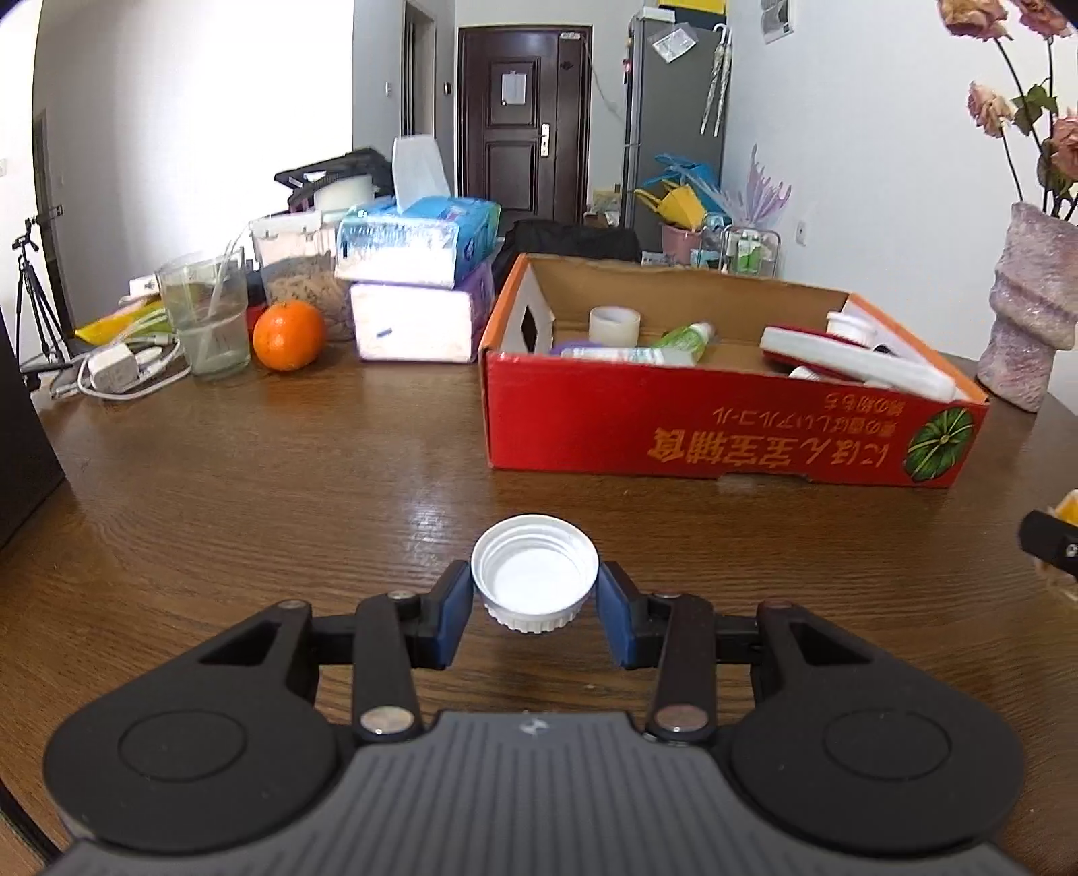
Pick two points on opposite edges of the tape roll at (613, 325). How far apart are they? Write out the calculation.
Real span ≈ 4.5 cm
Opposite edges: (588, 325), (640, 327)
Apparent span = sqrt((640 - 588)^2 + (327 - 325)^2) = 52 px
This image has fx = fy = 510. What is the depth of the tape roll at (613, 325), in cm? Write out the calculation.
Depth = focal length * real span / apparent span = 510 * 4.5 / 52 = 44.1 cm
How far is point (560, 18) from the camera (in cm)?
318.0
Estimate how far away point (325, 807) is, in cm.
4.0
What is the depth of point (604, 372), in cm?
23.7
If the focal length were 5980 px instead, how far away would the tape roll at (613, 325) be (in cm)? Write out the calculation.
Depth = focal length * real span / apparent span = 5980 * 4.5 / 52 = 517.5 cm
